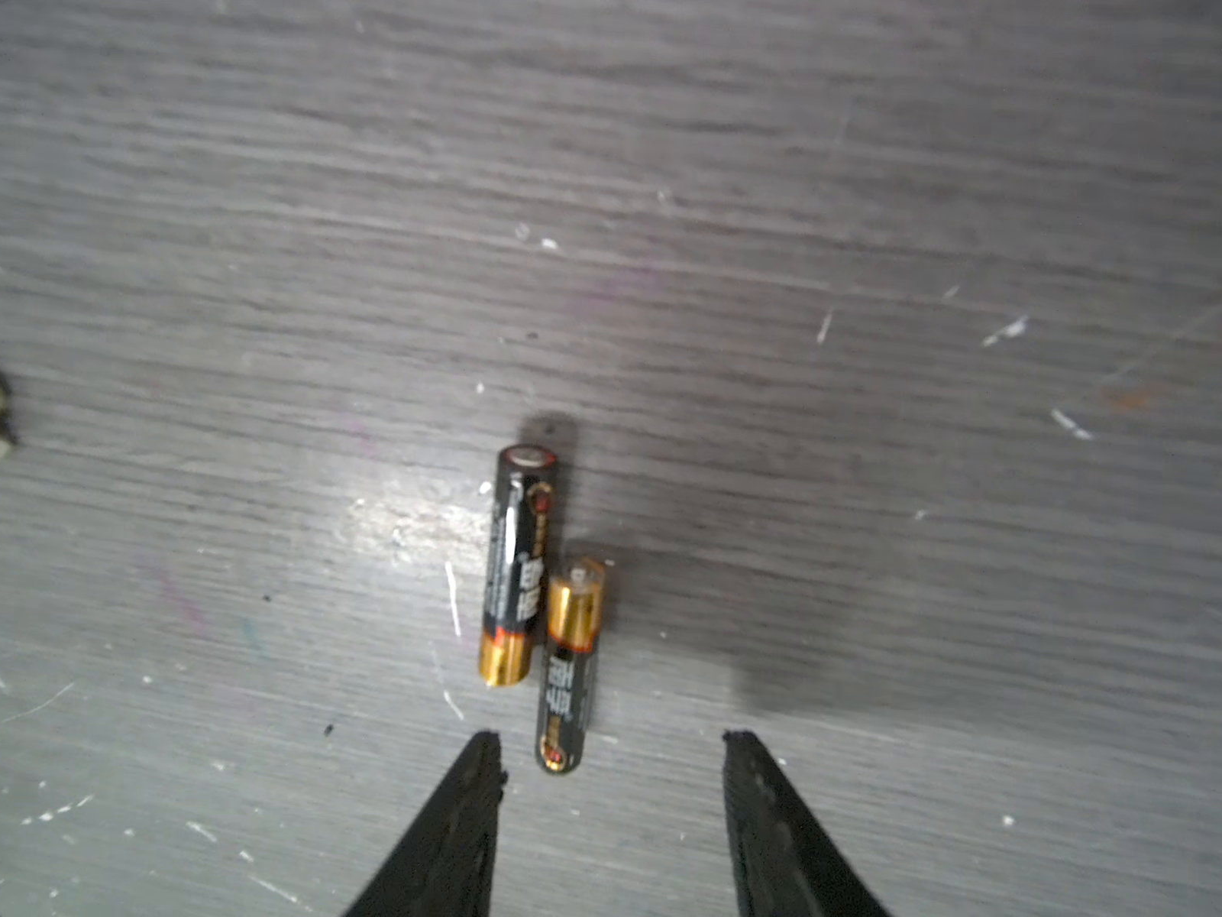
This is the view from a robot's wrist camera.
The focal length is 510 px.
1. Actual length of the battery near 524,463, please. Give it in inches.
approx. 1.7 inches
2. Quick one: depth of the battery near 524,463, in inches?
approx. 3.3 inches
